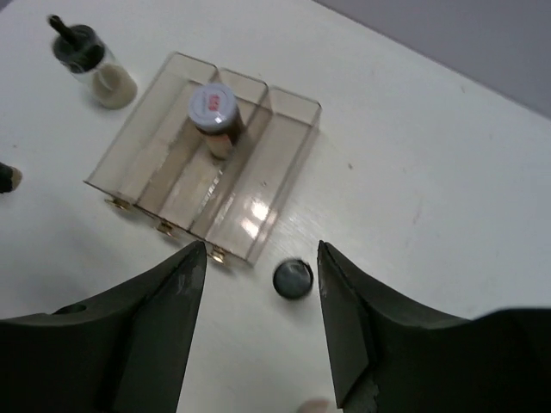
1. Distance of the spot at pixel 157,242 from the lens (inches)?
18.4
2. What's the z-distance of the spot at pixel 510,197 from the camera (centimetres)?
44.0
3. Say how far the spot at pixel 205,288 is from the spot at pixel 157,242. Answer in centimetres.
9.7
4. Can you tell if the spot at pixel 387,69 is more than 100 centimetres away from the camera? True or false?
False.
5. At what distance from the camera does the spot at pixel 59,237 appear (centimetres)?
48.5
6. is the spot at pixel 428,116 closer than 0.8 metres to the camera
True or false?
True.
